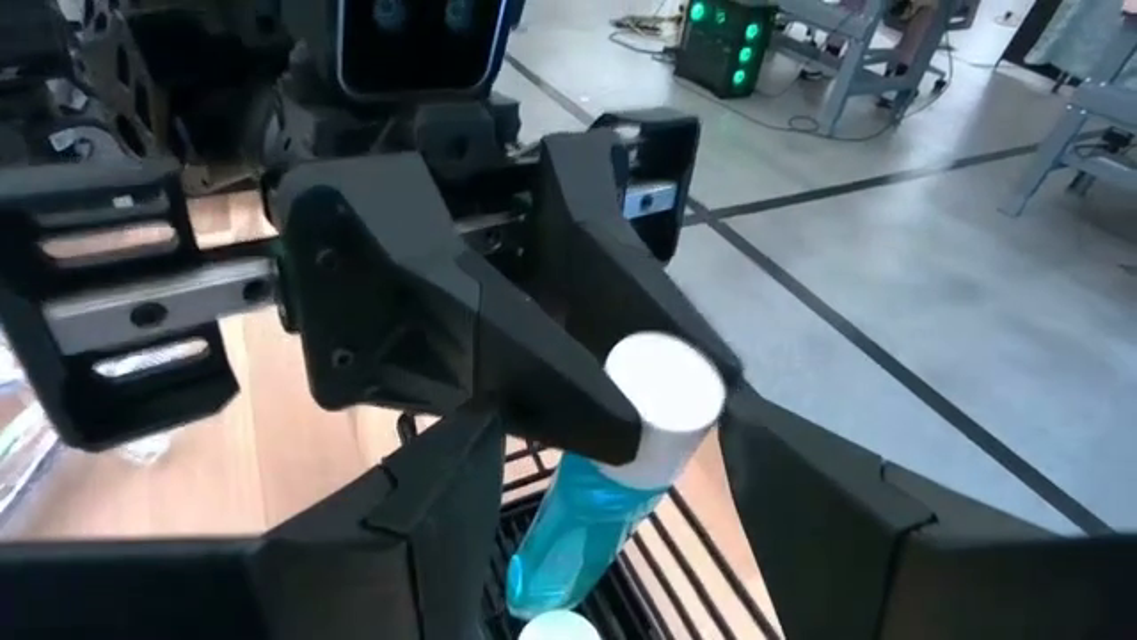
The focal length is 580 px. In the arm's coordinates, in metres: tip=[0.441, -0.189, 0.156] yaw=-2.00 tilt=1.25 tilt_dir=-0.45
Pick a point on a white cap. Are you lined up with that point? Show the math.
White cap: at (668, 381)
Where the gripper would land if it went straight down: (621, 412)
Error right in the picture ≈ 0.008 m
Error up in the picture ≈ 0.000 m
Picture right, in the arm's axes = (cos(yaw), sin(yaw)) = (cos(-2.00), sin(-2.00)) = (-0.416, -0.909)
Picture up, in the arm's axes = (-sin(yaw), cos(yaw)) = (0.909, -0.416)
Move = error right × picture right + error up × picture up = 0.008 × (-0.416, -0.909) + 0.000 × (0.909, -0.416) = (-0.003, -0.007) m
Goal = tip + move = (0.441, -0.189) + (-0.003, -0.007) = (0.438, -0.196) m
Length of the move = √((-0.003)² + (-0.007)²) = 0.008 m
Lined up (within 0.02 m)? 0.008 < 0.02, so yes
